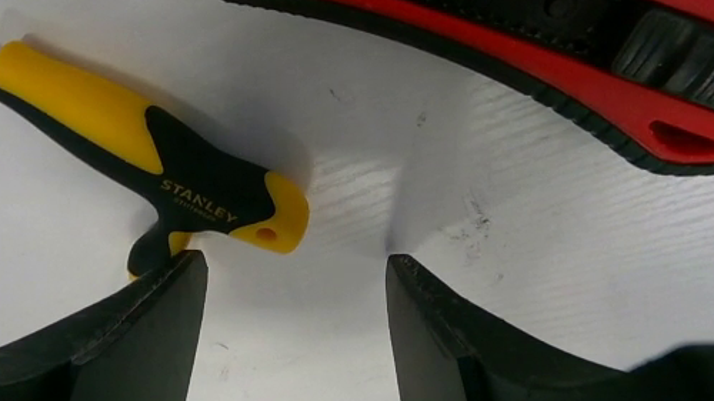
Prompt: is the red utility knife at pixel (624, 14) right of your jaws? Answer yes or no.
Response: Yes.

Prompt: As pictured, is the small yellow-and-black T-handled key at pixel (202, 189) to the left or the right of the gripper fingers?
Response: Left.

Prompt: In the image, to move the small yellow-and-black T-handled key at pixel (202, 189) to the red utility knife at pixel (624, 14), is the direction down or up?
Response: Up.

